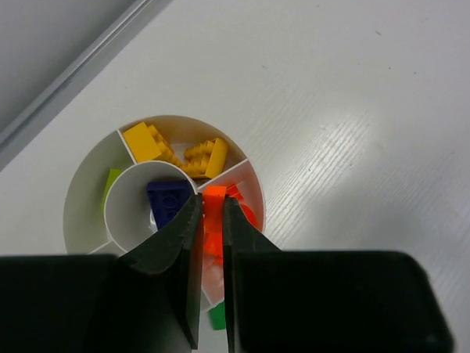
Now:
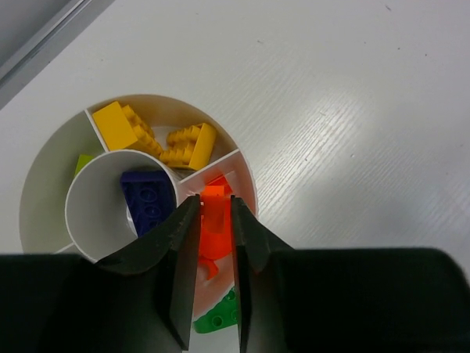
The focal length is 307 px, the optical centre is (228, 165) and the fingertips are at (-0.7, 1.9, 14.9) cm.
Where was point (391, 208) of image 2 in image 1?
[390, 213]
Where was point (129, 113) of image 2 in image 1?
[153, 132]
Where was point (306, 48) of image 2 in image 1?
[307, 71]
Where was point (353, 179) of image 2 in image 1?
[353, 187]
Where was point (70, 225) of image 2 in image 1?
[109, 226]
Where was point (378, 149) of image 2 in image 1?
[375, 159]
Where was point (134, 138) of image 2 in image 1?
[158, 152]
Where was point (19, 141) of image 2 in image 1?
[56, 159]
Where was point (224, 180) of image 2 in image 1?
[235, 189]
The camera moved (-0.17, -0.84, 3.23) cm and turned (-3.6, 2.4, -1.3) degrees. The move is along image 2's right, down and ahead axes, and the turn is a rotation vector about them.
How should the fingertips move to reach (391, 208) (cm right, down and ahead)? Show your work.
Same point in image 1: (390, 213)
Lens distortion: small
Without the rotation = (390, 213) rotated by (3.6, -2.4, 1.3) degrees = (372, 196)
Parallax in x = 372 - 391 = -19 px
Pixels from centre = 372 - 228 = 144 px
Depth = (focal length * move right - pixels from centre * move ahead) / parallax = (307 * (-0.17) - 144 * 3.23) / (-19) = (-52.19 - 465.12) / (-19) = -517.31 / (-19) = 27.2 cm
Right of the camera ~ 14.6 cm
Down from the camera ~ 3.8 cm
From the fingertips = (right, down, depth) - fingertips = (14.6, 3.8, 27.2) - (-0.7, 1.9, 14.9) = (15.3, 1.9, 12.3) cm
Is that point where the fingertips would close? no
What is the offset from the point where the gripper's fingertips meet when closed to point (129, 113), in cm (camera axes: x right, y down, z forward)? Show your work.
Same point in image 1: (153, 132)
Lens distortion: small, but the parallax is too slight for a reliable depth
Estimated depth ~ 20.5 cm
Right of the camera = (x - centre x) * depth / focal length = (129 - 228) * 20.5 / 307 = -6.6 cm
Down from the camera = (y - centre y) * depth / focal length = (113 - 165) * 20.5 / 307 = -3.5 cm
From the fingertips = (right, down, depth) - fingertips = (-6.6, -3.5, 20.5) - (-0.7, 1.9, 14.9) = (-5.9, -5.4, 5.6) cm
Is that point where the fingertips would close? no
